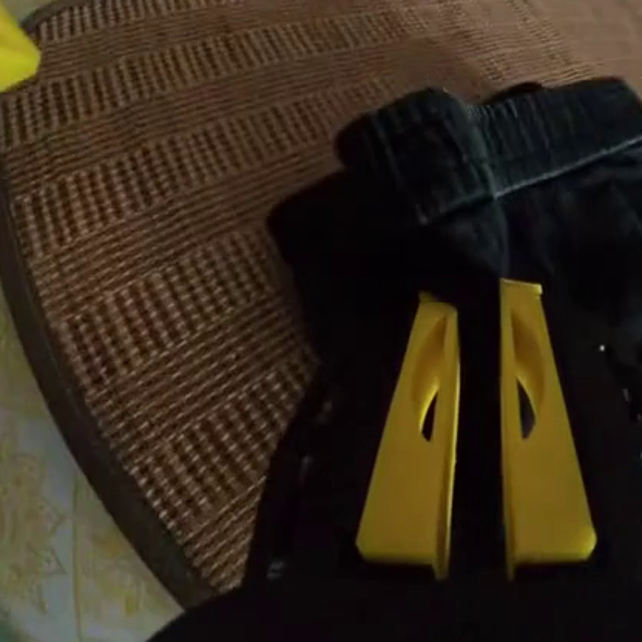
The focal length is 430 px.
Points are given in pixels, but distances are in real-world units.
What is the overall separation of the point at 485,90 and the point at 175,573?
428mm

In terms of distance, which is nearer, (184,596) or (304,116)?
(184,596)

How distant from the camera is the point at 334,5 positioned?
336mm

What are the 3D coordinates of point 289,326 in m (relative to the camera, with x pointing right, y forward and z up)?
(-0.018, 0.249, -0.003)

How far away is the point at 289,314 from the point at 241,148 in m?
0.11

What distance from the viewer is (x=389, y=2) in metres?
0.35

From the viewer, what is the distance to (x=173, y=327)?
9.33 inches

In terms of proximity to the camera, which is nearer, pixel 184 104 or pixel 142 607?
pixel 142 607

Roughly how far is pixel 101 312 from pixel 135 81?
160mm

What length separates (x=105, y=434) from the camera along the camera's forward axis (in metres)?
0.22

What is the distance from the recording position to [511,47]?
378 mm

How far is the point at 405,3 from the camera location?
0.36 metres

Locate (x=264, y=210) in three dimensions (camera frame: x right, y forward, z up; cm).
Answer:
(-3.6, 26.6, 6.5)

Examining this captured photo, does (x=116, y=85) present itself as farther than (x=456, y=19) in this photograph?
No

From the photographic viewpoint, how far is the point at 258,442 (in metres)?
0.23

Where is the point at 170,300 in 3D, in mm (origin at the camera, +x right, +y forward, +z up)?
(-83, 241, 10)

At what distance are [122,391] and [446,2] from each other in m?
0.46

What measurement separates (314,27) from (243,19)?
0.196ft

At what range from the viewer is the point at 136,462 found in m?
0.21

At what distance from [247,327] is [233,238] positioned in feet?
0.17

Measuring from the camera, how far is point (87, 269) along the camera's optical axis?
236 millimetres
